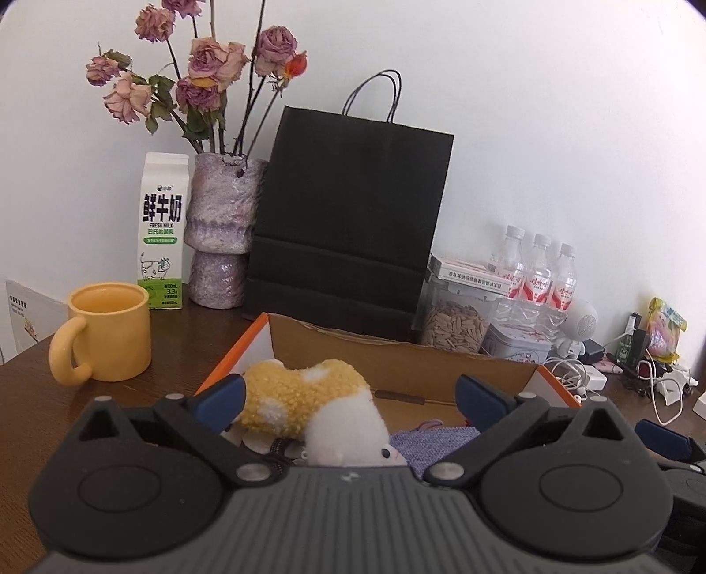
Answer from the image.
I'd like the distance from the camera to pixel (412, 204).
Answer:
about 17.2 in
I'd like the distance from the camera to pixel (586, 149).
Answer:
about 19.5 in
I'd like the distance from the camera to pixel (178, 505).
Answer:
about 1.7 in
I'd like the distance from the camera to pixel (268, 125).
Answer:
about 20.1 in
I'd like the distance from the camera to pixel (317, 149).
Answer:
about 17.1 in
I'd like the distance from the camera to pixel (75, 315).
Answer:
about 9.0 in
